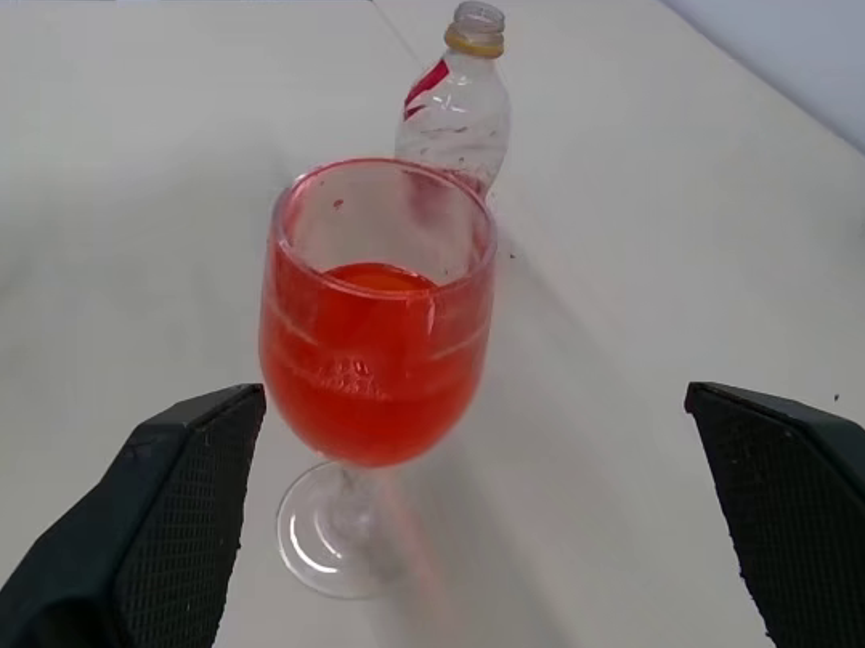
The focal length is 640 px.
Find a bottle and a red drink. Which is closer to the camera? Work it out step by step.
Bottle: at (458, 111), depth ≈ 33.0 cm
Red drink: at (369, 368), depth ≈ 16.7 cm
Depths: 16.7 < 33.0
Closer: red drink
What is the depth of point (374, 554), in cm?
27.6
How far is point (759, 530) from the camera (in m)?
0.083
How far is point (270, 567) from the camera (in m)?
0.266
